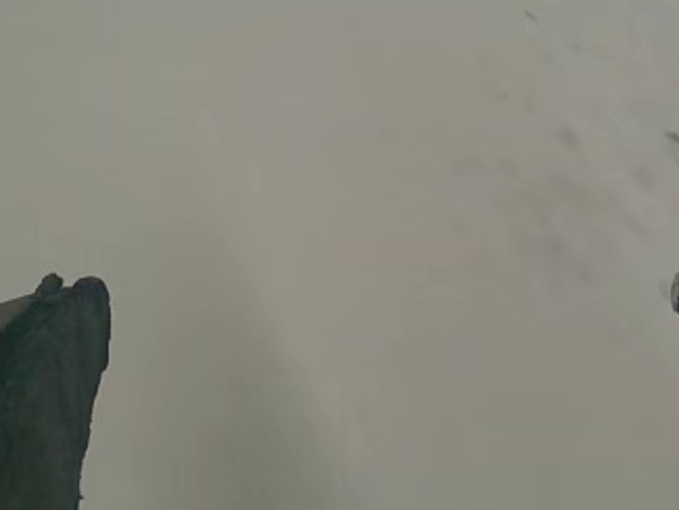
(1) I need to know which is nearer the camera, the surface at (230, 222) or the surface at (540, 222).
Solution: the surface at (230, 222)
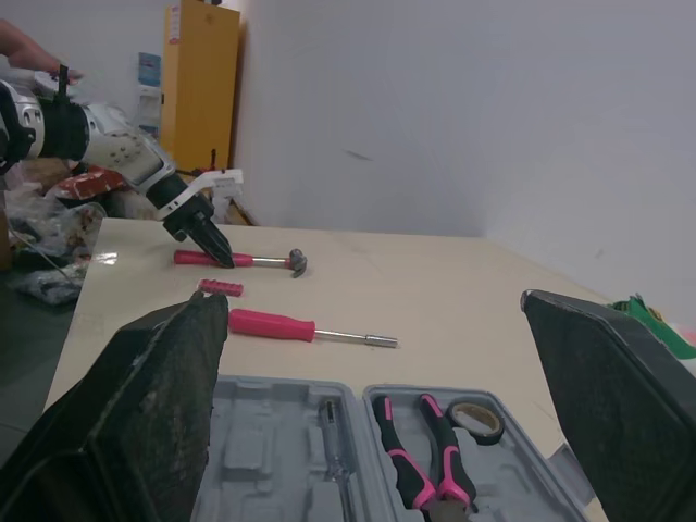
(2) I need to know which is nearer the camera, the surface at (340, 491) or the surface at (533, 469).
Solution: the surface at (340, 491)
